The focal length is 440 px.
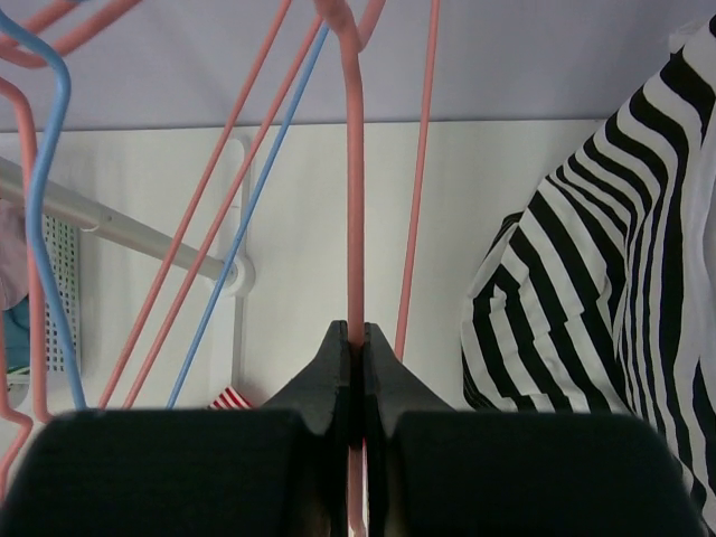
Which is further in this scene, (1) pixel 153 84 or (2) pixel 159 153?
(2) pixel 159 153

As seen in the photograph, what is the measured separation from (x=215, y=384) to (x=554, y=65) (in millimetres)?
508

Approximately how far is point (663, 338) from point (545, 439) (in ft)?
1.014

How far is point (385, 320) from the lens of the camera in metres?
0.517

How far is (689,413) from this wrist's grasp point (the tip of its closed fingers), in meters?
0.225

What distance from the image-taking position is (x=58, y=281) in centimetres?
53.9

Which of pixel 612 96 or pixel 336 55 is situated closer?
pixel 336 55

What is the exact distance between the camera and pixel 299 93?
0.504 meters

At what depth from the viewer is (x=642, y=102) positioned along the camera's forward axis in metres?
0.274

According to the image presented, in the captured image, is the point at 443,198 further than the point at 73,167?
No

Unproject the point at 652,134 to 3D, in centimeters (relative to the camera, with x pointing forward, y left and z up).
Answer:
(28.6, -19.2, 9.2)

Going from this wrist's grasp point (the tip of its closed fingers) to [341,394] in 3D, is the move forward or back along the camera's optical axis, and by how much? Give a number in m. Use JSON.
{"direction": "back", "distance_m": 0.063}

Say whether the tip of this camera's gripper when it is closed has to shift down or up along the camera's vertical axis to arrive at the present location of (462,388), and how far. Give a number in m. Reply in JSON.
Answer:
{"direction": "down", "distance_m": 0.109}

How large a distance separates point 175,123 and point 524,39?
0.464 metres

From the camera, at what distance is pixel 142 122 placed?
61.6 centimetres

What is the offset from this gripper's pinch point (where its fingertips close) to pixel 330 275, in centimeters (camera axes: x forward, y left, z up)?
(39.0, 3.7, 1.6)

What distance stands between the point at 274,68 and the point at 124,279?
34.3 centimetres

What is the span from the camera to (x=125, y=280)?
58.9cm

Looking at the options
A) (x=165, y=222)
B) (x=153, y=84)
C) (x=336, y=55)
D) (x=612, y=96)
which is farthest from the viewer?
(x=165, y=222)

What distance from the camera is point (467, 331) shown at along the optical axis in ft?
1.631

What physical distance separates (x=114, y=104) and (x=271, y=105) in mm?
221

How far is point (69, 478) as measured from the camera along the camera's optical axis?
0.100 ft

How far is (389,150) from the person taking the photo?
0.558m

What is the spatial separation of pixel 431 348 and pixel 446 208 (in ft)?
0.552

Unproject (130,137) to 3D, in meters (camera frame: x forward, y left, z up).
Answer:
(0.635, 0.339, 0.199)

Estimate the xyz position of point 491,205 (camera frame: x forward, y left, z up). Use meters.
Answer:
(0.522, -0.154, 0.081)

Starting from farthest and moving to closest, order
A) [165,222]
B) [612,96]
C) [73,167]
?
[73,167]
[165,222]
[612,96]
